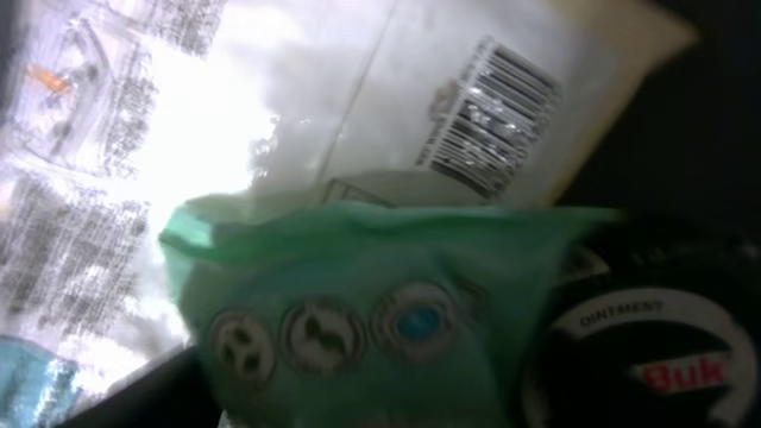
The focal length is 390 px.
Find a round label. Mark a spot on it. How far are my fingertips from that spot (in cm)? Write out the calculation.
Where the fingertips would meet: at (379, 351), depth: about 9.5 cm
Round label: at (324, 338), depth: about 6.8 cm
Ahead = object depth - fingertip depth = 6.8 - 9.5 = -2.7 cm
Right of the fingertips: about -1.0 cm
Down from the fingertips: about -1.2 cm
Total distance = sqrt(ahead^2 + right^2 + down^2) = sqrt((-2.7)^2 + (-1.0)^2 + (-1.2)^2) = 3.1 cm
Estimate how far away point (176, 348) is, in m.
0.093
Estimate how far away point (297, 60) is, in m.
0.070
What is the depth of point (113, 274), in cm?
8.6
